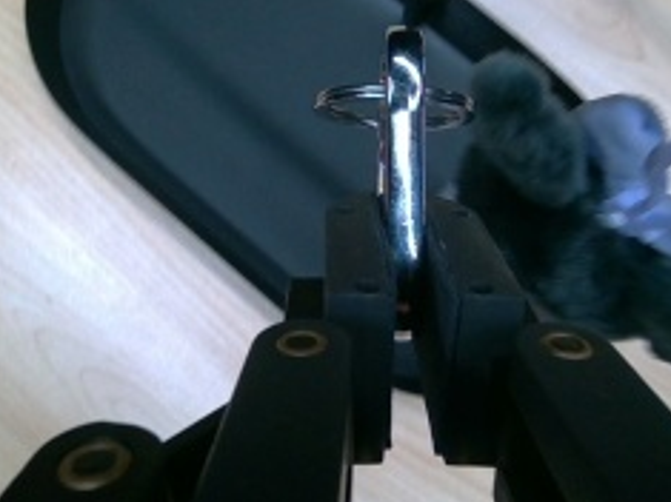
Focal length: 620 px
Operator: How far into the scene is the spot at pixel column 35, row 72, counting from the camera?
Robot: Approximately 12.0 inches
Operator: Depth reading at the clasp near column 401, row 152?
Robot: Approximately 3.7 inches
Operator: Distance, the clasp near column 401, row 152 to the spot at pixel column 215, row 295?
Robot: Approximately 8.6 inches
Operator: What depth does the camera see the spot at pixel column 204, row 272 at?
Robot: Approximately 11.8 inches
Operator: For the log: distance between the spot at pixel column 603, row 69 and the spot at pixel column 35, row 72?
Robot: Approximately 10.9 inches
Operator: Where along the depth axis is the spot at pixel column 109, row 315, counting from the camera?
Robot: Approximately 11.9 inches
